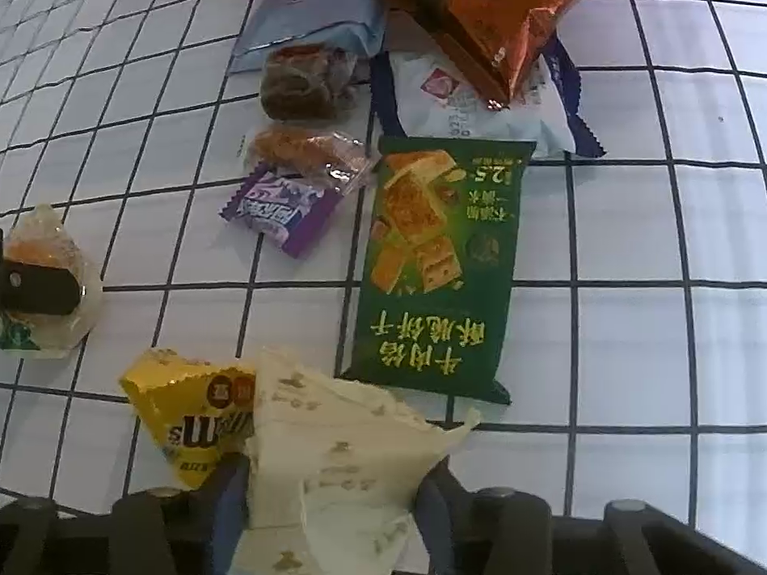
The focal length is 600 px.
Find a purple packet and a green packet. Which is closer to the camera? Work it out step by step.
Purple packet: at (288, 211), depth ≈ 21.5 cm
Green packet: at (446, 211), depth ≈ 18.2 cm
Compare the depths: 18.2 < 21.5
Answer: green packet
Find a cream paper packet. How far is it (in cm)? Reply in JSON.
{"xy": [343, 455], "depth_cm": 12.4}
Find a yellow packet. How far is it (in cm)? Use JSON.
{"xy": [194, 408], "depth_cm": 17.3}
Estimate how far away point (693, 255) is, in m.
0.172
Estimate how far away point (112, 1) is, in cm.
34.1
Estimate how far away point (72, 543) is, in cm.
8.1
